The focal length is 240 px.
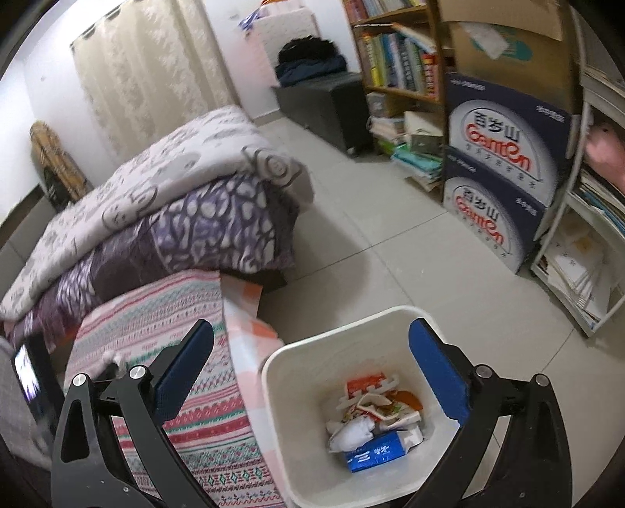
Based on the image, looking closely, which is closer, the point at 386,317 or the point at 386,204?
the point at 386,317

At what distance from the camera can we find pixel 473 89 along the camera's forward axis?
0.390 metres

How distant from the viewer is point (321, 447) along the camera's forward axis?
325 mm

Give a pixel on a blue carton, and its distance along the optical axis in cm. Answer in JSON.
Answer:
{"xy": [375, 455], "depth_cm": 31.1}

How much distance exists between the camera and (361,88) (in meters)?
0.879

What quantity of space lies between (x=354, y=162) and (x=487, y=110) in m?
0.763

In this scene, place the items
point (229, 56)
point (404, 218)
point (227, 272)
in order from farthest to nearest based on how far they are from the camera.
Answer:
point (229, 56), point (404, 218), point (227, 272)

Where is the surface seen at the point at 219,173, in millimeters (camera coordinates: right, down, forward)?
(-204, -179, 477)

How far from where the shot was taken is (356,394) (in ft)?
1.336

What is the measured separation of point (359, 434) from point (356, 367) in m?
0.127

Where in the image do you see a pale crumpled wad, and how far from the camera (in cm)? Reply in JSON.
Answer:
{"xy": [352, 430], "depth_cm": 33.4}

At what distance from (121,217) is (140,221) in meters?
0.073

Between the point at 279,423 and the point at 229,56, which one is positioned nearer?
the point at 279,423

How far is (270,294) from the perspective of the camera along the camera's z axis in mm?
708

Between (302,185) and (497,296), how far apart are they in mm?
597

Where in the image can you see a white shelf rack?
(559, 219)

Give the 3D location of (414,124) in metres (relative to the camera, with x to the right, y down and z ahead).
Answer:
(0.356, -0.461, 0.704)

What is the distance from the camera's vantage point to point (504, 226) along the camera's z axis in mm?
503

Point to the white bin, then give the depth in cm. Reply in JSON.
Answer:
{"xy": [274, 391], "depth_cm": 26.7}

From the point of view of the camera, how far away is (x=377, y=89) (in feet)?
2.676

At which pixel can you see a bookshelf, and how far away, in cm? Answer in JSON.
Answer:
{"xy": [399, 67], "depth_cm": 65.6}

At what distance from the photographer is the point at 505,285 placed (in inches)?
20.03
